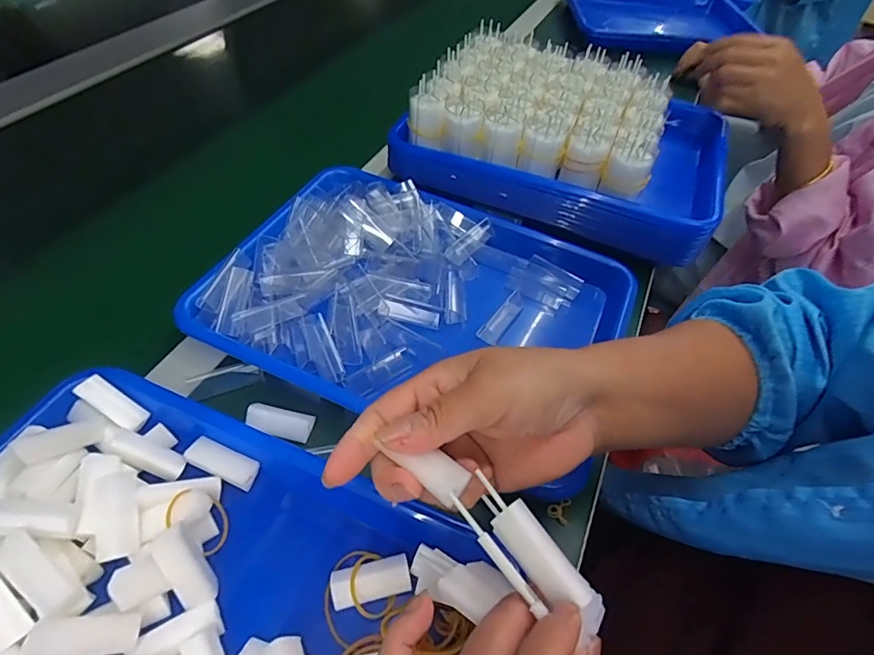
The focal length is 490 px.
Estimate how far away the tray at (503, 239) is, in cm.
42.4
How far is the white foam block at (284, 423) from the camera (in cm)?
34.9
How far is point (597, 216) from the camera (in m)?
0.49
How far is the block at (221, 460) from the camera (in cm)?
32.0
